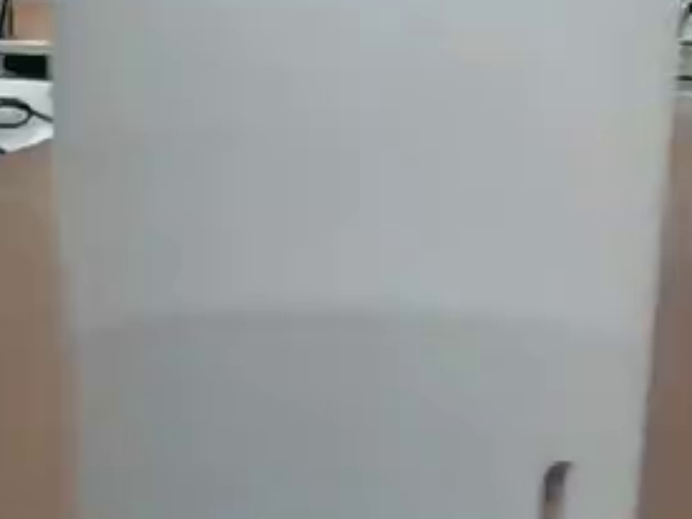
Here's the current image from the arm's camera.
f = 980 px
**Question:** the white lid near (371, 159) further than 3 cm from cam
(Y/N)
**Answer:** Y

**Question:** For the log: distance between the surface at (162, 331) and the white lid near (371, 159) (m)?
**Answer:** about 0.024 m

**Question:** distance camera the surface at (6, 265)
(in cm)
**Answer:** about 48.6 cm

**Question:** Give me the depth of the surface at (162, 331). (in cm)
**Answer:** about 8.5 cm

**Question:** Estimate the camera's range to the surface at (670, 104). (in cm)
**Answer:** about 8.9 cm

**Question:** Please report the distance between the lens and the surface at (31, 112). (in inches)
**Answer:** about 41.4 in

